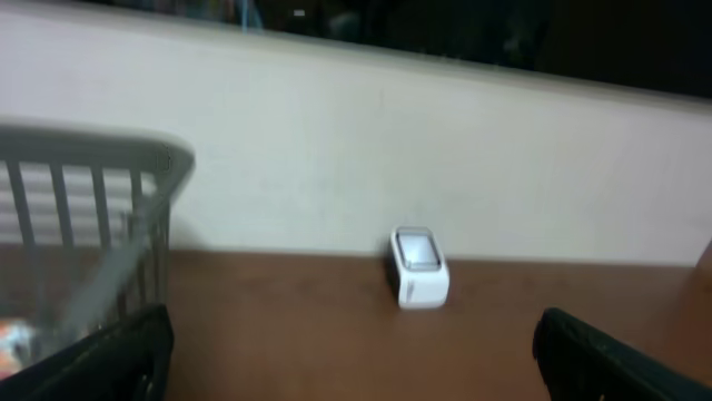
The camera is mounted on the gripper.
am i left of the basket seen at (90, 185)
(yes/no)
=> no
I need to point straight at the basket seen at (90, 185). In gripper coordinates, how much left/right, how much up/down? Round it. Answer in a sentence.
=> The sideways and vertical offset from the gripper's axis to the basket seen at (90, 185) is 27 cm to the left and 7 cm down.
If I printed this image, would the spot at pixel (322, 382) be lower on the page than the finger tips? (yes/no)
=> Yes.
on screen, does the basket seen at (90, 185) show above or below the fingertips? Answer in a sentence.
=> In the shot, the basket seen at (90, 185) is above the fingertips.
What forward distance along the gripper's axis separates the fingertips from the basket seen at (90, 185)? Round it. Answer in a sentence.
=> Counting only the direction the gripper points, the basket seen at (90, 185) is ahead of the jaw tips by 26 cm.
